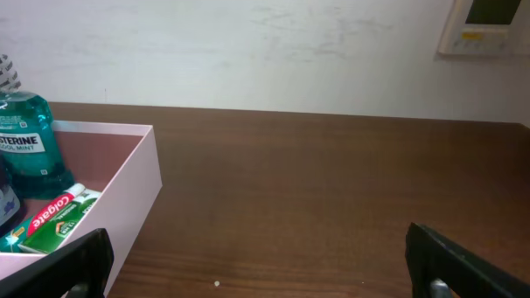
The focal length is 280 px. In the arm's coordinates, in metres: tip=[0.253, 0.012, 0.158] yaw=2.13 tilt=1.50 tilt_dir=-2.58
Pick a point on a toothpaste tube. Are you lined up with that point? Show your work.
Toothpaste tube: at (43, 242)
Spot straight below the gripper: below the image
Offset right in the image ≈ -0.191 m
Offset up in the image ≈ 0.119 m
Image right, in the arm's axes = (cos(yaw), sin(yaw)) = (cos(2.13), sin(2.13)) = (-0.531, 0.848)
Image up, in the arm's axes = (-sin(yaw), cos(yaw)) = (-0.848, -0.531)
Move = offset right * image right + offset up * image up = -0.191 * (-0.531, 0.848) + 0.119 * (-0.848, -0.531) = (0.001, -0.225) m
Target = tip + move = (0.253, 0.012) + (0.001, -0.225) = (0.254, -0.213) m
Length of the move = sqrt(0.001^2 + (-0.225)^2) = 0.225 m
Lined up (within 0.02 m)? 0.225 >= 0.02, so no
